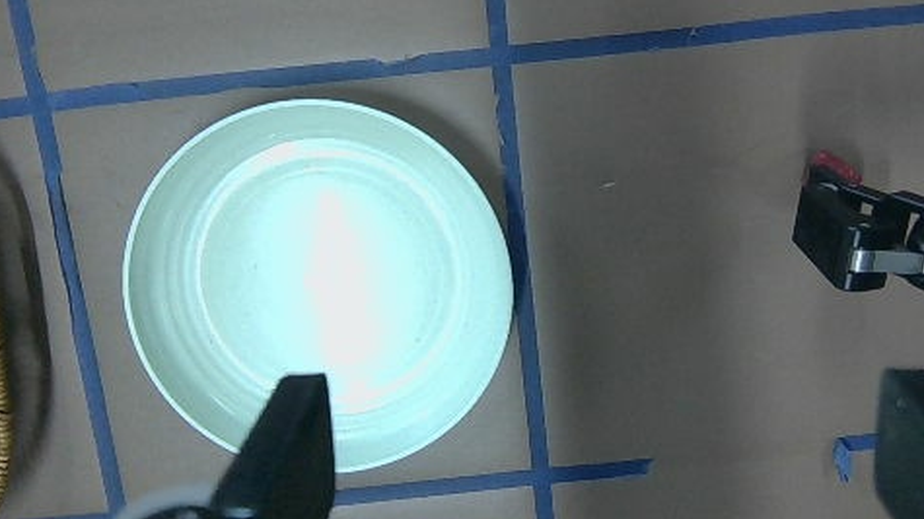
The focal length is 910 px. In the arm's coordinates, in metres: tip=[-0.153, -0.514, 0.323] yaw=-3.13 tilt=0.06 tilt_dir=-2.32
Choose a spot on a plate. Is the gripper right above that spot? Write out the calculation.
Plate: at (312, 238)
Going straight down, the gripper lands at: (546, 152)
Offset right in the picture ≈ -0.123 m
Offset up in the picture ≈ -0.043 m
Picture right, in the arm's axes = (cos(yaw), sin(yaw)) = (cos(-3.13), sin(-3.13)) = (-1.000, -0.012)
Picture up, in the arm's axes = (-sin(yaw), cos(yaw)) = (0.012, -1.000)
Move = offset right · picture right + offset up · picture up = -0.123 · (-1.000, -0.012) + (-0.043) · (0.012, -1.000) = (0.122, 0.044) m
Target = tip + move = (-0.153, -0.514) + (0.122, 0.044) = (-0.031, -0.470) m
Distance to move = √(0.122² + 0.044²) = 0.130 m
Lined up (within 0.02 m)? 0.130 ≥ 0.02, so no
